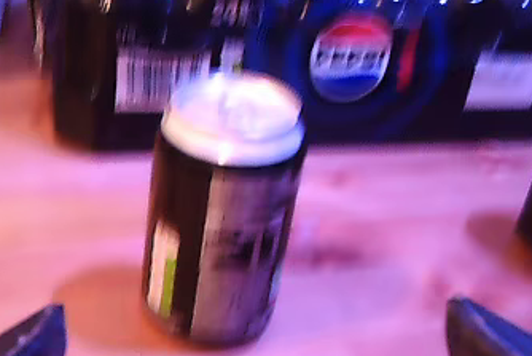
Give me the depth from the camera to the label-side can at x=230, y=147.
About 28.3 cm.
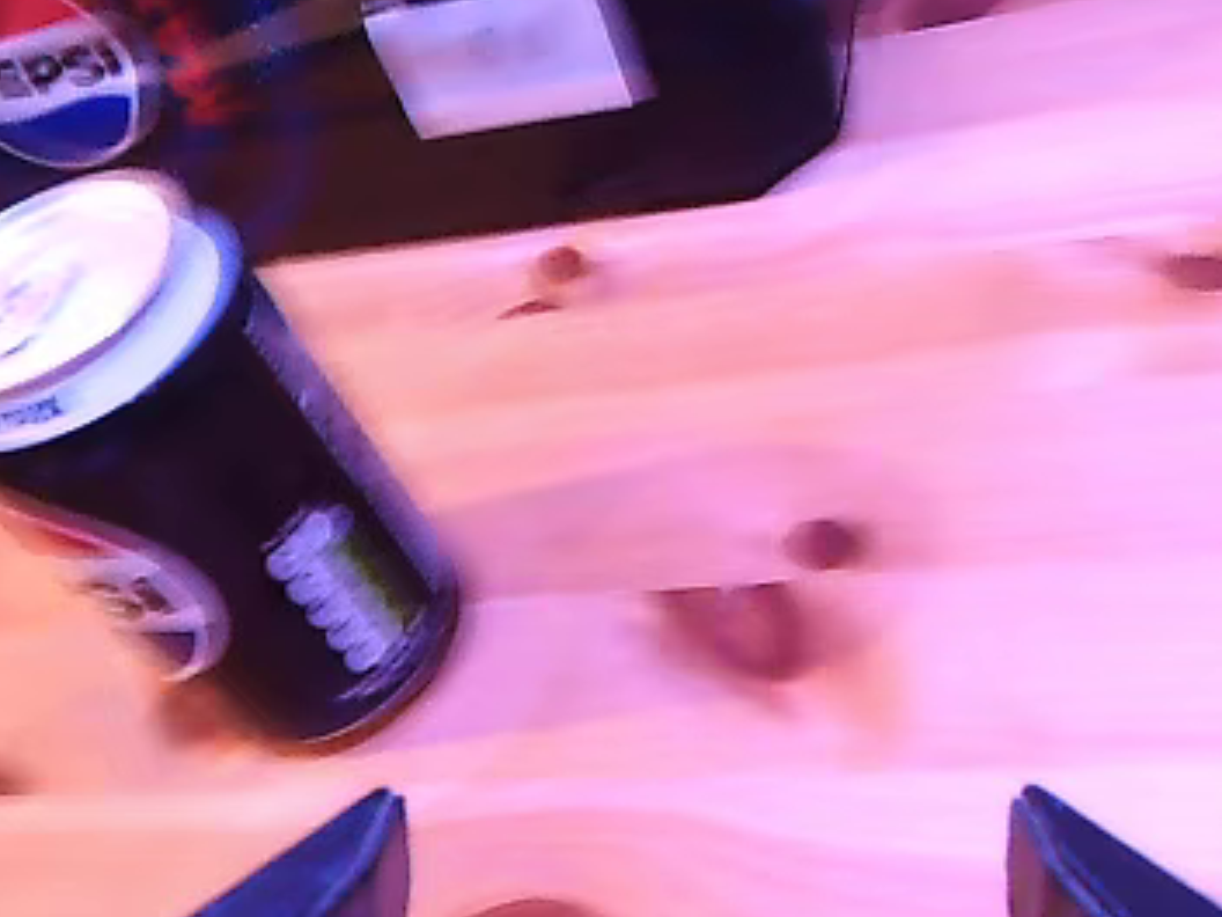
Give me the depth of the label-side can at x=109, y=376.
About 26.3 cm.
